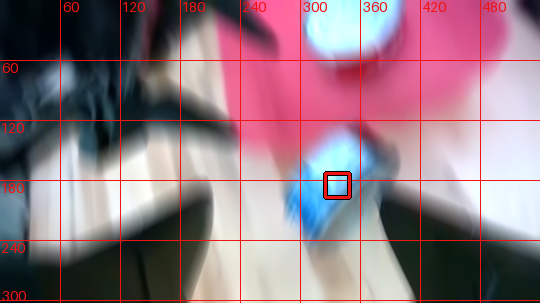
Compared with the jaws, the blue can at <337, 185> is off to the right.
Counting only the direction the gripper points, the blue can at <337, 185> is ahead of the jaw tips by forty-one millimetres.
